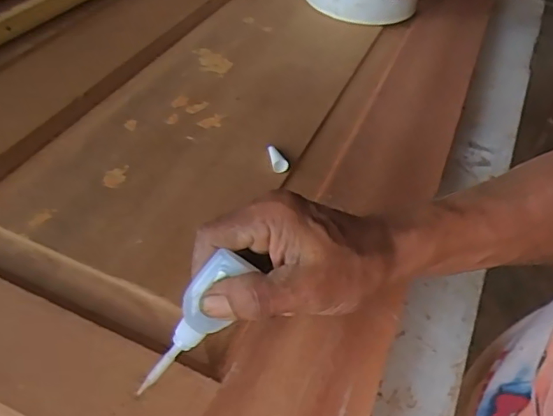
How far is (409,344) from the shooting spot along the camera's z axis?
40.8 centimetres

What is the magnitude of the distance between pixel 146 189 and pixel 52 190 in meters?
0.08

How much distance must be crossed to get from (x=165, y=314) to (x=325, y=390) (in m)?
0.13

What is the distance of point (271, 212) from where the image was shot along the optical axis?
0.30 m

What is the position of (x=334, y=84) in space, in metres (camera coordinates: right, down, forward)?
(0.070, -0.149, 0.613)

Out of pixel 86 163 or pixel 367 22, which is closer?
pixel 86 163

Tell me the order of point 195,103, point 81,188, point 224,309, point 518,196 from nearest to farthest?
point 224,309
point 518,196
point 81,188
point 195,103

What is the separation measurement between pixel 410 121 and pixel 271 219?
1.059 ft

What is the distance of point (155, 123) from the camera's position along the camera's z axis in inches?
20.41

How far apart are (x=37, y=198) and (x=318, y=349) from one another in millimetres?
270

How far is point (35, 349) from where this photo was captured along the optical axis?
1.105ft

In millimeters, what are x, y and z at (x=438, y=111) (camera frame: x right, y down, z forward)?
(188, -112, 592)

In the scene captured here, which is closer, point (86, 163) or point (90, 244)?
point (90, 244)

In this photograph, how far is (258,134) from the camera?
521 millimetres

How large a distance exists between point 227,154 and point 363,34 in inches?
13.05

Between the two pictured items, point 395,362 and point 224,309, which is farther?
point 395,362

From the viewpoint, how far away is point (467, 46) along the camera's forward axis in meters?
0.71

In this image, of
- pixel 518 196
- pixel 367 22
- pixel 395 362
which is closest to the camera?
pixel 518 196

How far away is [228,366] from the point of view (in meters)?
0.35

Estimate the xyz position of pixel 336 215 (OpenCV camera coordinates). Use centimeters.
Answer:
(3.7, 0.4, 31.1)

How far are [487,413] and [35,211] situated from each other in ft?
1.26

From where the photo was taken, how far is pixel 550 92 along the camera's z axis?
1.60 metres

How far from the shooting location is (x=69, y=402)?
0.32 m
